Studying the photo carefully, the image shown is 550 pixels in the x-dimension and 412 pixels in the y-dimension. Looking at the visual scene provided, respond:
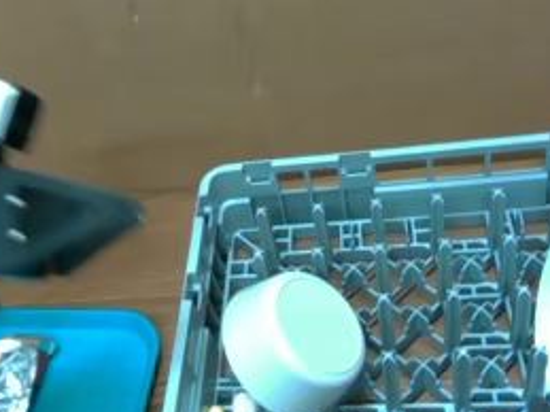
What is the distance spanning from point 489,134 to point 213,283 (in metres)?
0.339

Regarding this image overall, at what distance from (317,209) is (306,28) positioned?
0.580ft

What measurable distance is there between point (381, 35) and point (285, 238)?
22.2 centimetres

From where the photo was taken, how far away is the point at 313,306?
552mm

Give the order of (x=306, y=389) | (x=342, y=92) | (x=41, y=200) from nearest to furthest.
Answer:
(x=41, y=200), (x=306, y=389), (x=342, y=92)

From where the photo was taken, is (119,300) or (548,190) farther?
(119,300)

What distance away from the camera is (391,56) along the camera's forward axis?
68.7 cm

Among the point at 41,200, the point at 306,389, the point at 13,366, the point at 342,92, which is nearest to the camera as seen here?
the point at 41,200

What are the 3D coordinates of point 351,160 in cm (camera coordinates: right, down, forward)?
(7.1, -4.4, 66.9)

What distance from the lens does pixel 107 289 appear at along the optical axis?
73.9 cm

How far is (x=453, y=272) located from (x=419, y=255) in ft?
0.124

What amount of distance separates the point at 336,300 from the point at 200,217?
0.512 feet

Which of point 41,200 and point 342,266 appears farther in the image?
point 342,266

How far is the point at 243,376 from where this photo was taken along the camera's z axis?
1.726ft

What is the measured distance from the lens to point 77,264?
0.454 meters

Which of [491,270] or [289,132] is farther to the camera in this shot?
[289,132]

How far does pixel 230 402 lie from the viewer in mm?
607

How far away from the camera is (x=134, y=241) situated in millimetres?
785

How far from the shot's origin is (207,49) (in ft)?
2.270

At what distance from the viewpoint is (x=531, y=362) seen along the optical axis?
55.5 centimetres

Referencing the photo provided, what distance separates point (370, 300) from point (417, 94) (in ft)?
0.714

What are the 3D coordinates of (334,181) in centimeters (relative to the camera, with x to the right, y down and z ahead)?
(5.7, -2.5, 69.7)

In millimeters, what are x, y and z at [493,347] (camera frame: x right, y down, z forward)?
(180, 117, 604)
